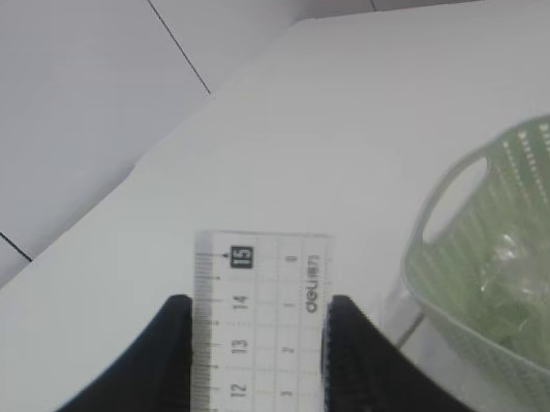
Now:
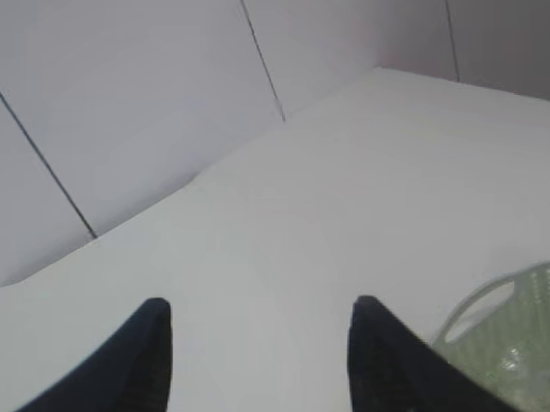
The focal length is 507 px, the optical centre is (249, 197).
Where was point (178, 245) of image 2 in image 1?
[120, 245]
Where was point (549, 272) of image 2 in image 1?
[522, 136]
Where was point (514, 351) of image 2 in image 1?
[507, 237]
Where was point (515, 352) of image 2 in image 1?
[508, 238]
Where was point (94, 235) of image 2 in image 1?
[29, 259]
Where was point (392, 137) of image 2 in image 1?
[323, 78]
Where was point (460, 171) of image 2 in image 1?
[400, 88]
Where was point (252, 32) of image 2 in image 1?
[151, 4]
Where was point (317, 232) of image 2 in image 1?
[266, 189]
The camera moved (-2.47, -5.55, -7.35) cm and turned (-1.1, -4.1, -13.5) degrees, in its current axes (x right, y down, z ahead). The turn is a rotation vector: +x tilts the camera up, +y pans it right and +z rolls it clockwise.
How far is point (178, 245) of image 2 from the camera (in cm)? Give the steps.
Same point in image 1: (120, 245)
Lens distortion: small
With the camera's turn undone = (120, 245) rotated by (1.1, 4.1, 13.5) degrees = (151, 208)
Parallax in y = 208 - 245 = -37 px
Pixels from centre = 208 - 197 = 11 px
Depth = (focal length × move down - pixels from centre × move ahead) / parallax = (507 × (-5.55) - 11 × (-7.35)) / (-37) = (-2813.85 - (-80.85)) / (-37) = -2733 / (-37) = 73.9 cm
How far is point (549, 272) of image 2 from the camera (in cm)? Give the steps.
Same point in image 1: (522, 136)
Lens distortion: small
With the camera's turn undone = (522, 136) rotated by (1.1, 4.1, 13.5) degrees = (579, 196)
Parallax in y = 196 - 272 = -76 px
Pixels from centre = 196 - 197 = -1 px
Depth = (focal length × move down - pixels from centre × move ahead) / parallax = (507 × (-5.55) - (-1) × (-7.35)) / (-76) = (-2813.85 - 7.35) / (-76) = -2821.2 / (-76) = 37.1 cm
